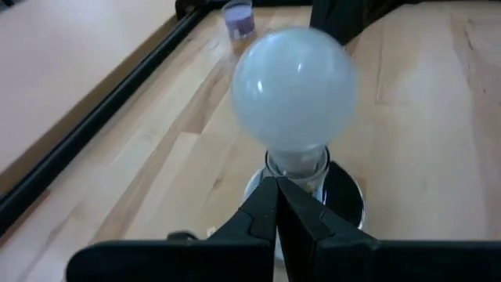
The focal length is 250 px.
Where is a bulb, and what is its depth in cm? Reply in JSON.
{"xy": [293, 82], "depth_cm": 10.6}
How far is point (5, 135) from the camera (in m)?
0.358
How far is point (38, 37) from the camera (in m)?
0.601
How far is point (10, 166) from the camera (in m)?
0.315
